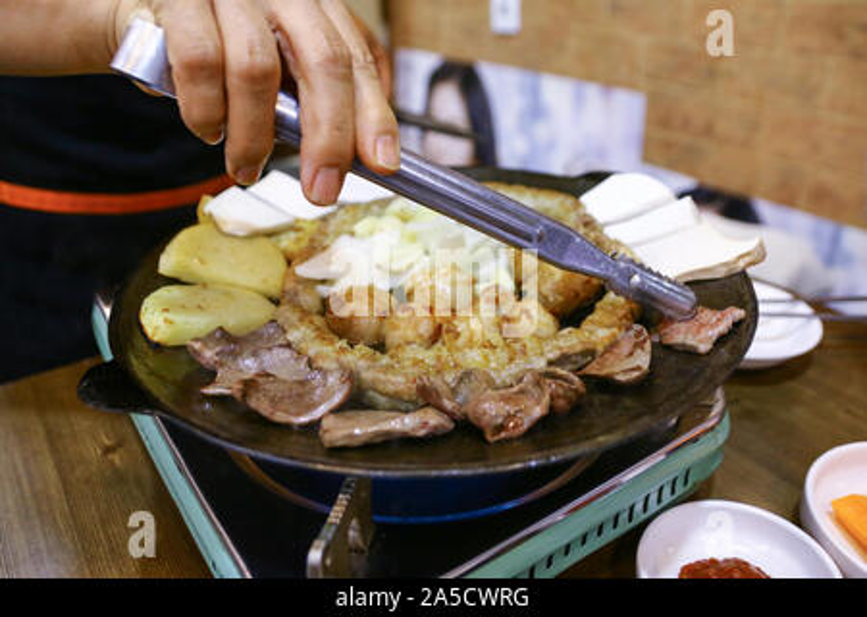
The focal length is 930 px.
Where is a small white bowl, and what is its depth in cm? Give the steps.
Pixel: (729, 542)
Endpoints: (642, 536), (833, 562)
Size in the image = √((833 - 642)² + (562 - 536)²) = 193 px
Real size ≈ 9.1 cm
Distance from the camera = focal length · real size / size in the image = 930 · 9.1 / 193 = 43.8 cm
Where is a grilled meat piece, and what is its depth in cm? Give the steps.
Pixel: (270, 375)
Endpoints: (189, 344), (343, 402)
Size in the image = √((343 - 189)² + (402 - 344)²) = 165 px
Real size ≈ 7.6 cm
Distance from the camera = focal length · real size / size in the image = 930 · 7.6 / 165 = 42.8 cm
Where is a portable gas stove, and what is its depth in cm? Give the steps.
Pixel: (434, 533)
Endpoints: (180, 509), (717, 463)
Size in the image = √((717 - 180)² + (509 - 463)²) = 539 px
Real size ≈ 24.7 cm
Distance from the camera = focal length · real size / size in the image = 930 · 24.7 / 539 = 42.6 cm
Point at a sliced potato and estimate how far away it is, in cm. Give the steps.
Pixel: (201, 313)
Endpoints: (139, 317), (274, 307)
Size in the image = √((274 - 139)² + (317 - 307)²) = 135 px
Real size ≈ 6.9 cm
Distance from the camera = focal length · real size / size in the image = 930 · 6.9 / 135 = 47.5 cm
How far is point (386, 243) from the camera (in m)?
0.543
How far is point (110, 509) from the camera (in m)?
0.479
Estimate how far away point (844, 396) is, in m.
0.560
